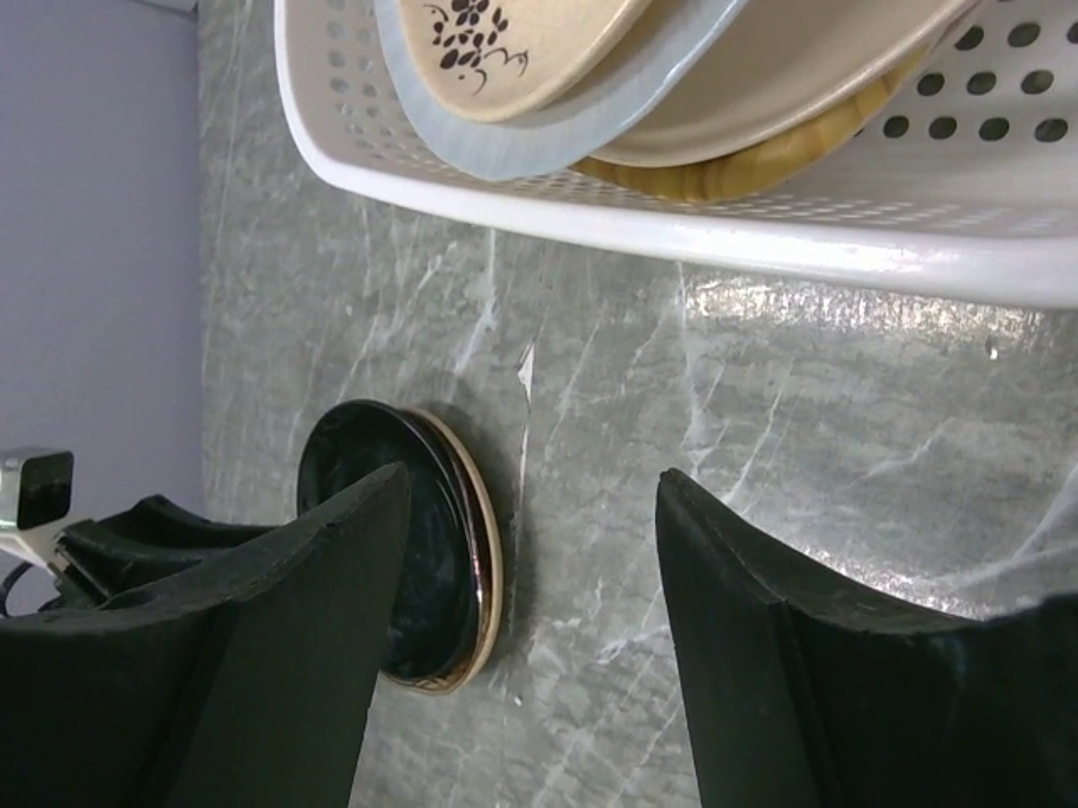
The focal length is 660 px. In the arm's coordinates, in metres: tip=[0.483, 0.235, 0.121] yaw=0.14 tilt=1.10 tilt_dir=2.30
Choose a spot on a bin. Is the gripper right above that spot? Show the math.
Bin: pixel (674, 236)
Going straight down, the gripper lands at: (769, 448)
Gap right in the image ≈ 0.030 m, ignoring height (the point only appears left of the landing spot because of the viewpoint)
Gap up in the image ≈ 0.052 m
Image right, in the arm's axes = (cos(yaw), sin(yaw)) = (cos(0.14), sin(0.14)) = (0.990, 0.140)
Image up, in the arm's axes = (-sin(yaw), cos(yaw)) = (-0.140, 0.990)
Move = gap right · image right + gap up · image up = 0.030 · (0.990, 0.140) + 0.052 · (-0.140, 0.990) = (0.022, 0.056) m
Goal = tip + move = (0.483, 0.235) + (0.022, 0.056) = (0.505, 0.291) m
Length of the move = √(0.022² + 0.056²) = 0.060 m
Lined up (within 0.02 m)? 0.060 ≥ 0.02, so no
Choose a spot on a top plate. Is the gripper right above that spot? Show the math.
Top plate: pixel (506, 42)
Going straight down, the gripper lands at: (769, 448)
Gap right in the image ≈ -0.020 m
Gap up in the image ≈ 0.109 m
Image right, in the arm's axes = (cos(yaw), sin(yaw)) = (cos(0.14), sin(0.14)) = (0.990, 0.140)
Image up, in the arm's axes = (-sin(yaw), cos(yaw)) = (-0.140, 0.990)
Move = gap right · image right + gap up · image up = -0.020 · (0.990, 0.140) + 0.109 · (-0.140, 0.990) = (-0.035, 0.105) m
Goal = tip + move = (0.483, 0.235) + (-0.035, 0.105) = (0.448, 0.340) m
Length of the move = √((-0.035)² + 0.105²) = 0.111 m
Lined up (within 0.02 m)? 0.111 ≥ 0.02, so no
